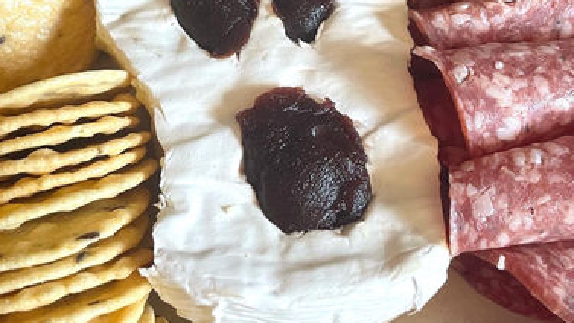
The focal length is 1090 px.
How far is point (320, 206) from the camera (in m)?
0.24
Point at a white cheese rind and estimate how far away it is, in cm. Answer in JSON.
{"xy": [207, 137], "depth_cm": 25.1}
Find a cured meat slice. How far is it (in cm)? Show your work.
Location: (500, 287)
Endpoints: (456, 258), (559, 320)
Apparent size = sqrt((559 - 456)^2 + (320 - 258)^2) = 120 px
Actual size: about 2.9 cm
Depth = focal length * actual size / apparent size = 1090 * 2.9 / 120 = 26.3 cm
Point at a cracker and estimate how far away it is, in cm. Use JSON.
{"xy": [35, 271], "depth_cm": 23.5}
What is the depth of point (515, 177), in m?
0.24
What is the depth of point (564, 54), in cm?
25.7
